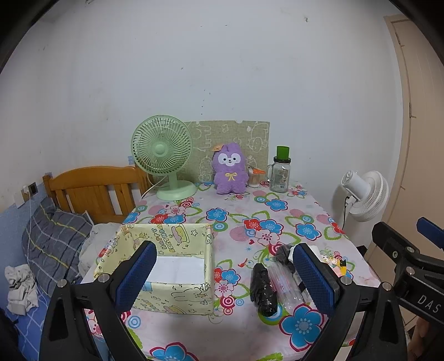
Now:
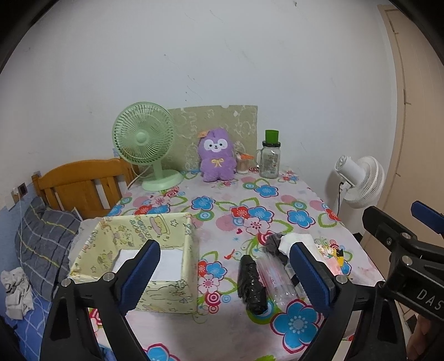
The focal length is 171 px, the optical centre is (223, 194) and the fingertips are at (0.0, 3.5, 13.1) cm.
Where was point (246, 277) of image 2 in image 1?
[259, 283]
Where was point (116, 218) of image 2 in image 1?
[138, 225]
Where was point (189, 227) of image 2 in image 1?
[210, 236]
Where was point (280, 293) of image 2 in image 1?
[288, 298]
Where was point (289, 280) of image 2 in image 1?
[297, 286]
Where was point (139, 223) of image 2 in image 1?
[161, 231]
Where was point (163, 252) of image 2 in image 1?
[181, 259]
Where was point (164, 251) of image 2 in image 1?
[182, 258]
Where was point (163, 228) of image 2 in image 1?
[183, 237]
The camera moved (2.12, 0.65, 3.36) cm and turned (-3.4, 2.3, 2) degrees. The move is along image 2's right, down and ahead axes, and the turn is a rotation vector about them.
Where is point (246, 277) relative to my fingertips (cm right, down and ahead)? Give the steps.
Same point in image 1: (259, 283)
Lens distortion: too large to triangulate
Estimated depth: about 24.3 cm
Right of the camera: about 3.6 cm
Down from the camera: about 13.0 cm
From the fingertips = (right, down, depth) - fingertips = (3.6, 13.0, 24.3) - (0.0, 3.5, 13.1) = (3.6, 9.5, 11.2) cm
Would closing now pinch that exact spot? no
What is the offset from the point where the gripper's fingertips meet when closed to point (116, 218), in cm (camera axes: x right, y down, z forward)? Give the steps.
Same point in image 1: (138, 225)
Lens distortion: too large to triangulate
Estimated depth: about 29.1 cm
Right of the camera: about -21.3 cm
Down from the camera: about 4.8 cm
From the fingertips = (right, down, depth) - fingertips = (-21.3, 4.8, 29.1) - (0.0, 3.5, 13.1) = (-21.3, 1.3, 16.0) cm
Would closing now pinch that exact spot? no
